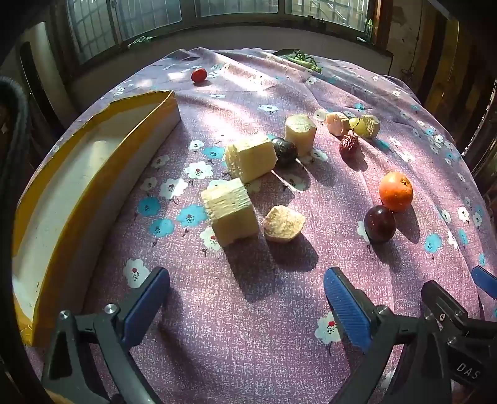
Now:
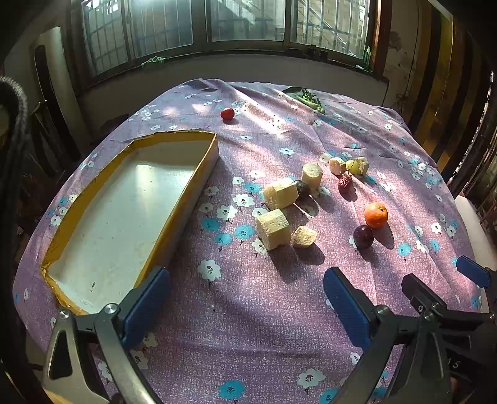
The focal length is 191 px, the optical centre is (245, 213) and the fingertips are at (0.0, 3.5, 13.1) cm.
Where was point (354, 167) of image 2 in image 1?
[360, 126]
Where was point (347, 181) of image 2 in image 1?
[352, 143]
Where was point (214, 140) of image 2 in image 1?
[169, 100]
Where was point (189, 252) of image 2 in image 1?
[117, 247]
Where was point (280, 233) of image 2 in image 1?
[236, 218]
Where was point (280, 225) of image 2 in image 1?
[236, 204]
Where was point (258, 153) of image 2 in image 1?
[229, 110]
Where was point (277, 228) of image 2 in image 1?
[229, 211]
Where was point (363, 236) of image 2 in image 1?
[381, 223]
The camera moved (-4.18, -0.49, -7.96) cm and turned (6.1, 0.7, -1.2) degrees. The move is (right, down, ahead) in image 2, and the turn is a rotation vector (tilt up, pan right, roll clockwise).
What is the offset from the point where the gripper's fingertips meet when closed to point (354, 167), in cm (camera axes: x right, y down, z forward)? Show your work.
Same point in image 1: (360, 126)
Lens distortion: too large to triangulate
Estimated depth ≈ 27.2 cm
Right of the camera ≈ 17.9 cm
Down from the camera ≈ -7.7 cm
Offset = (right, down, depth) - fingertips = (17.9, -7.7, 27.2) - (0.0, 3.5, 13.1) = (17.9, -11.2, 14.1) cm
If I closed now, would that point be between the fingertips? no
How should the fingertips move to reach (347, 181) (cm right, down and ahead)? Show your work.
Same point in image 1: (352, 143)
Lens distortion: too large to triangulate
Estimated depth ≈ 25.1 cm
Right of the camera ≈ 15.1 cm
Down from the camera ≈ -4.8 cm
Offset = (right, down, depth) - fingertips = (15.1, -4.8, 25.1) - (0.0, 3.5, 13.1) = (15.1, -8.3, 12.0) cm
If I closed now, would that point be between the fingertips? no
